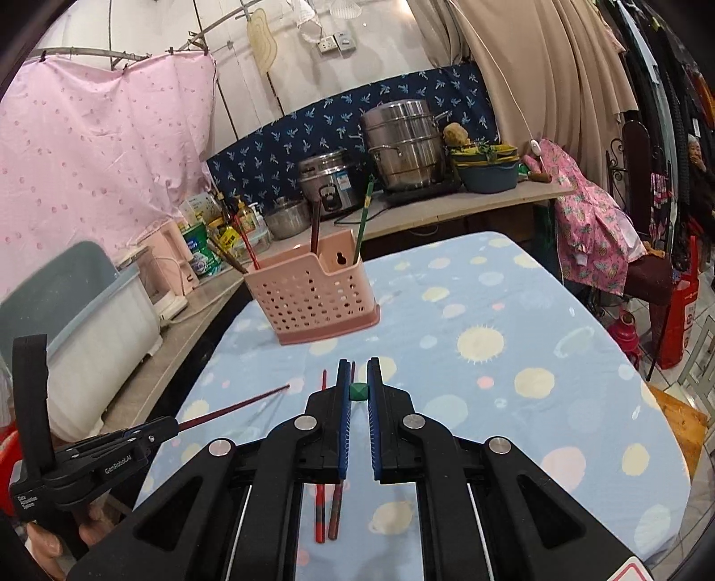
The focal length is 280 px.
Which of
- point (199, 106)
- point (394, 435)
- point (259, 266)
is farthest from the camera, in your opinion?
point (199, 106)

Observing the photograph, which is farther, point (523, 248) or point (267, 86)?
point (267, 86)

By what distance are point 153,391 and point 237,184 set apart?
3.997 ft

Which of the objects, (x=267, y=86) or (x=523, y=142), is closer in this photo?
(x=523, y=142)

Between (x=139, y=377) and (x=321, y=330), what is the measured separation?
40.0 cm

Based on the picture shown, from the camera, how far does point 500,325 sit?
1.109 feet

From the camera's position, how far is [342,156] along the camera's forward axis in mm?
984

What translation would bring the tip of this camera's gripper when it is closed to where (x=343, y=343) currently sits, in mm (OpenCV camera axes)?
(-26, 31, 294)

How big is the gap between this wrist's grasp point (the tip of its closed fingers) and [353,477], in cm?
17.2

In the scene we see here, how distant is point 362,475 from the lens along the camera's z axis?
23.2 cm

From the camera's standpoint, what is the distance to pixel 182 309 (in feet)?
2.162

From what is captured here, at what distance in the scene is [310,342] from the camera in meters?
0.456

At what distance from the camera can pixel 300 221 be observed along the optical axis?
1029 millimetres

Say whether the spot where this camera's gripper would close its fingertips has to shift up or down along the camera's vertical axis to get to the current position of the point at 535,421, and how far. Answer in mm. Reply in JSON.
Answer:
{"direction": "down", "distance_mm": 81}

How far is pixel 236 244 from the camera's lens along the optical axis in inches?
38.13

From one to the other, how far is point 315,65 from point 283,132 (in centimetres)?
41.9

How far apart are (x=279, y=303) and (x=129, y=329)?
33.2 centimetres

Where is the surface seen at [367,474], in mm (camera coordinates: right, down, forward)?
(8, 170, 231)

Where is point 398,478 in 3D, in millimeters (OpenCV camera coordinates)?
(11, 49, 64)

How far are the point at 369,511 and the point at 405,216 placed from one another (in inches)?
29.78

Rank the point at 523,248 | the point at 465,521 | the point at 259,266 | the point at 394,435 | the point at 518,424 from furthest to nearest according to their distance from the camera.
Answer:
1. the point at 523,248
2. the point at 259,266
3. the point at 518,424
4. the point at 394,435
5. the point at 465,521

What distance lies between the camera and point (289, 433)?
72 millimetres

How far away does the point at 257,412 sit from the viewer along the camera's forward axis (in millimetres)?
350

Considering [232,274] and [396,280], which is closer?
[396,280]

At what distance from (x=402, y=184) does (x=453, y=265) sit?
1.712 ft

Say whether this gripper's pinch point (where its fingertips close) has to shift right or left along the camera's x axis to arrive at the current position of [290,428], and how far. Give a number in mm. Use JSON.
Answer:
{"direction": "left", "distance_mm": 21}

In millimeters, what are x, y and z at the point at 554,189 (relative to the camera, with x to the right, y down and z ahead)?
(628, -355, 674)
